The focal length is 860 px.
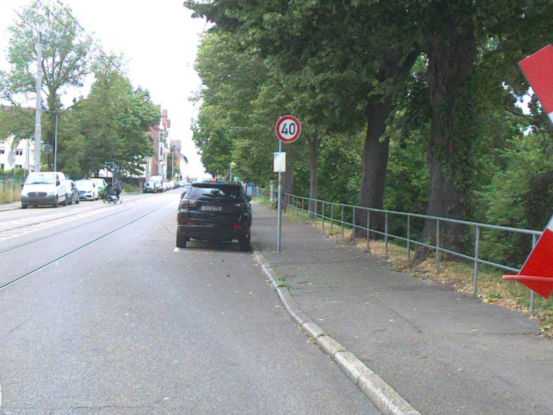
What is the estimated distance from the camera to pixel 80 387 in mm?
6352

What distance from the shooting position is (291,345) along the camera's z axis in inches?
329

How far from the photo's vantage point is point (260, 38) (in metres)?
11.9

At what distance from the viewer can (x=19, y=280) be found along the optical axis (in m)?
12.9

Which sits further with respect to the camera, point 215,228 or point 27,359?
point 215,228

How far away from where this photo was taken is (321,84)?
2154 cm

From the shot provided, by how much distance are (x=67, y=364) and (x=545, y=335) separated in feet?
14.7

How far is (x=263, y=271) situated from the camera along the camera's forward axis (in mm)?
15626

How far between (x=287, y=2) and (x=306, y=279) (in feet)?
14.0

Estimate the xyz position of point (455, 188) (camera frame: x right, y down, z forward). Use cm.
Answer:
(298, -31, 1450)

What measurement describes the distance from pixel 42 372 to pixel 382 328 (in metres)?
3.62

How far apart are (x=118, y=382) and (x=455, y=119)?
30.8 ft

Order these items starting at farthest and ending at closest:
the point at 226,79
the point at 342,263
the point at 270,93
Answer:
the point at 226,79, the point at 270,93, the point at 342,263

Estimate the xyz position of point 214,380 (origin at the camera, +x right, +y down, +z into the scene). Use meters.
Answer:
(-0.49, 1.30, 6.75)

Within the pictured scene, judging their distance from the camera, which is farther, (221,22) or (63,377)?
(221,22)

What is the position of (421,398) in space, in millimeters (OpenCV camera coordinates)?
(974, 1224, 5845)

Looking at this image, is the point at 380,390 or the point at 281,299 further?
the point at 281,299

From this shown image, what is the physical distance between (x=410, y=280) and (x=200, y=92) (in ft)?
105

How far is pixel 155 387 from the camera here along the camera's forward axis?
636 cm

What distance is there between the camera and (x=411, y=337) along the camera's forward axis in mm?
8256

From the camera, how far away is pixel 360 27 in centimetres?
1481

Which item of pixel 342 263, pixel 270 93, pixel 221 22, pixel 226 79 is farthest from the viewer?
pixel 226 79

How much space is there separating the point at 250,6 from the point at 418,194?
4189cm
